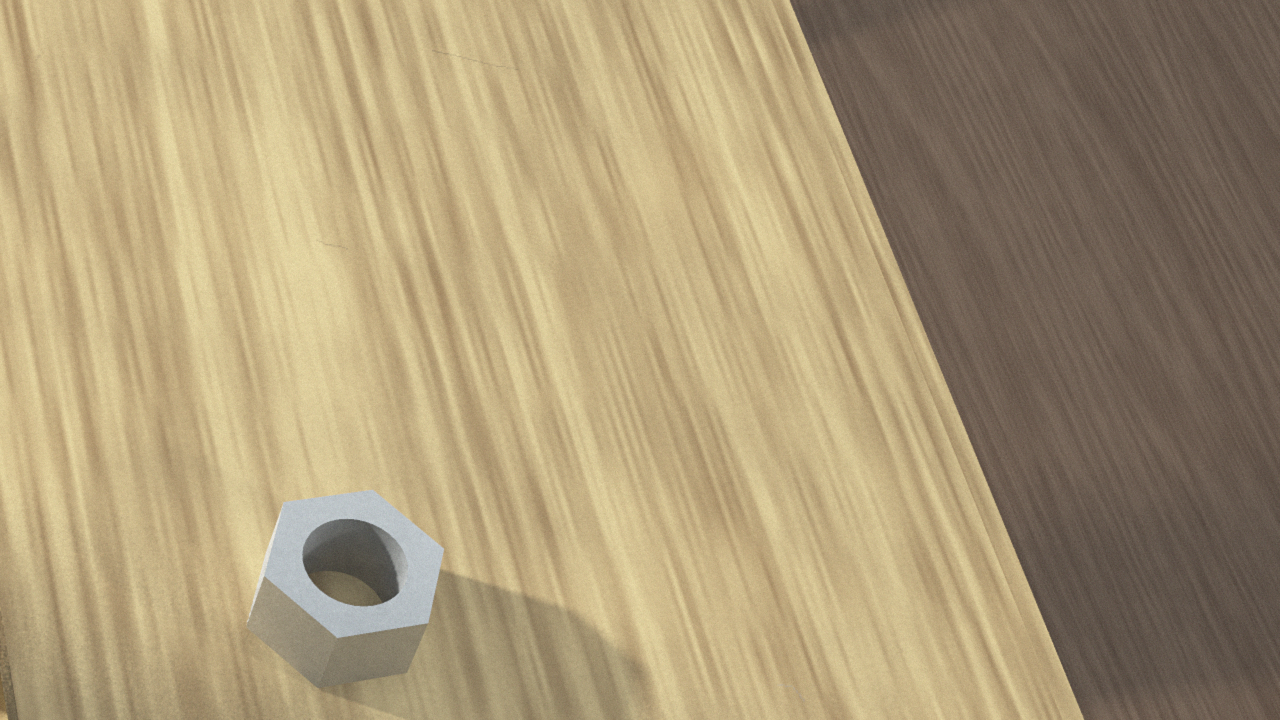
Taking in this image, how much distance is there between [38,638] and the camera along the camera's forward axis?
1.461 feet

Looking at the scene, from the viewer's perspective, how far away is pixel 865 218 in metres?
0.562

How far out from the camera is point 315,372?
496mm

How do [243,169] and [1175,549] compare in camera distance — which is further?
[1175,549]

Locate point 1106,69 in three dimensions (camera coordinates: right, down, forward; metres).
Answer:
(0.318, -0.198, 2.042)

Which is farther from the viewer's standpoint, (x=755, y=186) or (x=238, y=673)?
(x=755, y=186)

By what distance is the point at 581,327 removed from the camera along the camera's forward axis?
52.1 cm

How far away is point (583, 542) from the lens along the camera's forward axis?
48.9 centimetres

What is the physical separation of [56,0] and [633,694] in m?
0.168

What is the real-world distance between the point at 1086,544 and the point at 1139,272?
244 millimetres

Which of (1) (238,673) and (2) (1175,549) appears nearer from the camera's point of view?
(1) (238,673)

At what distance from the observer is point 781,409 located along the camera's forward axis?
1.714 feet

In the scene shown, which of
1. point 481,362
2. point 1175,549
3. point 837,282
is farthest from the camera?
point 1175,549

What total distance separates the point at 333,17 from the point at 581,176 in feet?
0.181

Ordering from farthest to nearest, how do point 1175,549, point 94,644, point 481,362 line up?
point 1175,549
point 481,362
point 94,644

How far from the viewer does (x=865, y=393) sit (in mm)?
531

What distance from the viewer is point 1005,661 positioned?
19.69 inches

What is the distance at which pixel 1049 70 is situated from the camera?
79.61 inches

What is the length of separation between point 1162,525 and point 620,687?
52.65 inches

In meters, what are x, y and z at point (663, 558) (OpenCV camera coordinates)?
(0.004, 0.033, 0.492)

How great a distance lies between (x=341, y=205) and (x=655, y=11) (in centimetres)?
9.1

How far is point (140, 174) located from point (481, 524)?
3.46 inches

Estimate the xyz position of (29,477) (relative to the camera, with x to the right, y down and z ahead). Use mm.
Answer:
(-95, 18, 464)
